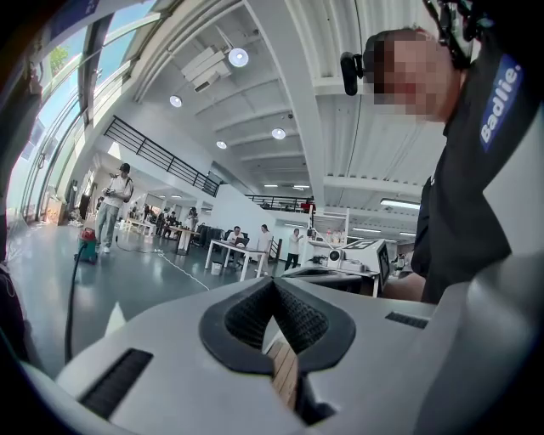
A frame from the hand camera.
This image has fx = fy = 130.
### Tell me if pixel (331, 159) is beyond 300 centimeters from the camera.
No

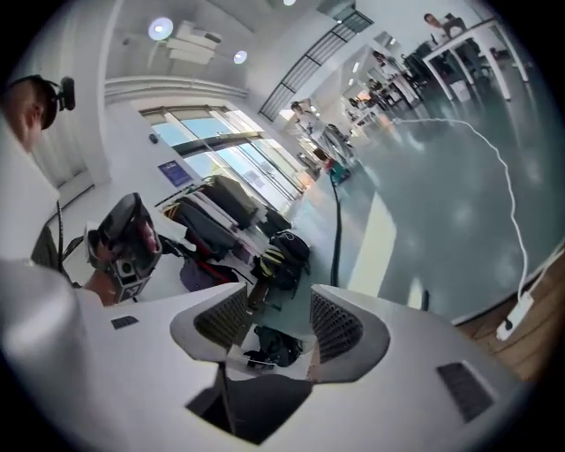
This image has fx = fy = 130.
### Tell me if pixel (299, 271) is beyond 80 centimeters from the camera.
Yes

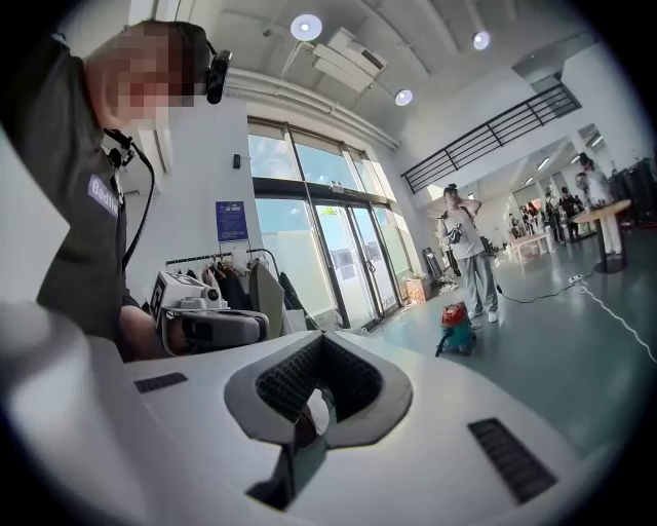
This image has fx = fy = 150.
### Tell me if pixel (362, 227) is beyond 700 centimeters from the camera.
No

